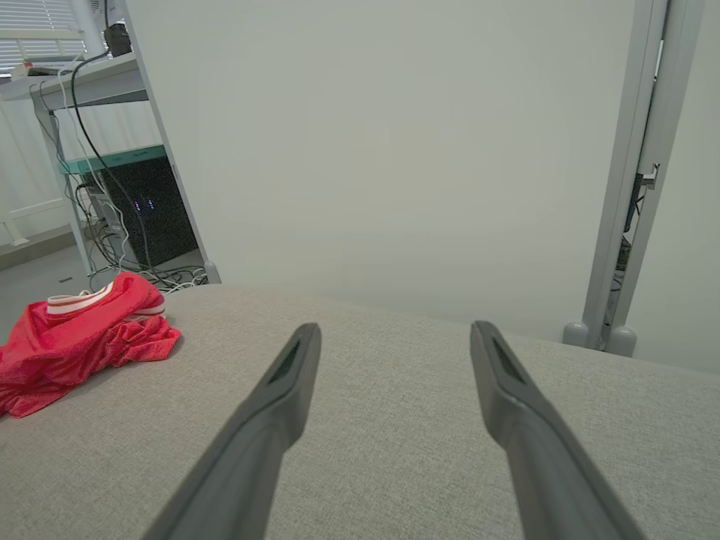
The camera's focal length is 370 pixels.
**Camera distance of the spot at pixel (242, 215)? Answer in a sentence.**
The z-distance from the camera to the spot at pixel (242, 215) is 37.7 inches.

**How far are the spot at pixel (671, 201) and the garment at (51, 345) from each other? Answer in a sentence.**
The segment joining the spot at pixel (671, 201) and the garment at (51, 345) has a length of 30.1 inches.

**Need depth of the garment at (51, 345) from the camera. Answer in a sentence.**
The image puts the garment at (51, 345) at a depth of 15.2 inches.

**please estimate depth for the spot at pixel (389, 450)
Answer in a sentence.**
The range from the camera to the spot at pixel (389, 450) is 10.3 inches.

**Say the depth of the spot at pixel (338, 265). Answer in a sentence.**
The camera depth at the spot at pixel (338, 265) is 33.6 inches.

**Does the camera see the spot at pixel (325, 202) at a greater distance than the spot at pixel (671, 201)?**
Yep

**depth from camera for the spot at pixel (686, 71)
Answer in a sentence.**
The spot at pixel (686, 71) appears at a camera distance of 16.8 inches.

